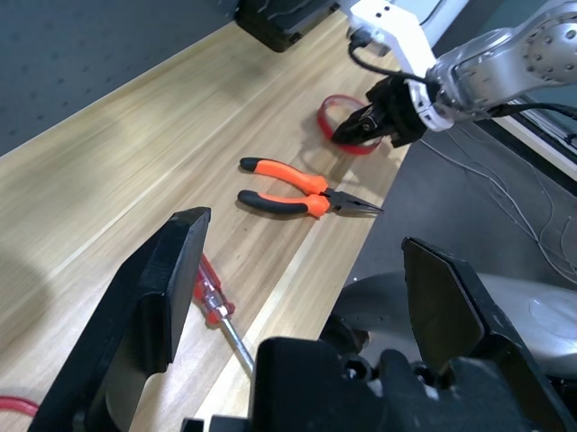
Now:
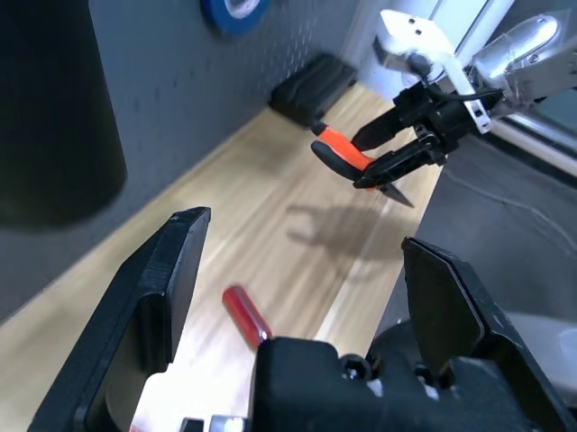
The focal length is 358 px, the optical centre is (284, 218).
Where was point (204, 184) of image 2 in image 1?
[147, 99]
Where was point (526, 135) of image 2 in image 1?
hidden
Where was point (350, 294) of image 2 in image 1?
[316, 244]
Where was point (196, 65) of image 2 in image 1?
out of view
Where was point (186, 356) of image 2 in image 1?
hidden
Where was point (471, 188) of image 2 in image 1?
[436, 152]
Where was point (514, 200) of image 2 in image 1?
[475, 167]
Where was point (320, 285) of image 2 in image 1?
[282, 231]
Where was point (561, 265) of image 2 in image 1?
[509, 234]
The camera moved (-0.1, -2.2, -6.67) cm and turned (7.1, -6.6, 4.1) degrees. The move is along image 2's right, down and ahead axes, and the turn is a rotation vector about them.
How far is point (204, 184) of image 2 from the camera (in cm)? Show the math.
In image 1: (147, 99)
Lens distortion: small
Without the rotation = (147, 99) rotated by (-7.1, 6.6, -4.1) degrees = (190, 158)
Disparity in y = 158 - 184 = -26 px
Pixels from centre = 158 - 218 = -60 px
Depth = (focal length * move down - pixels from centre * move ahead) / disparity = (358 * (-2.2) - (-60) * (-6.67)) / (-26) = (-787.6 - 400.2) / (-26) = -1187.8 / (-26) = 45.7 cm
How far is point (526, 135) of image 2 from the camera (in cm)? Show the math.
In image 1: hidden, so can't triangulate
Estimated depth ≈ 163.6 cm
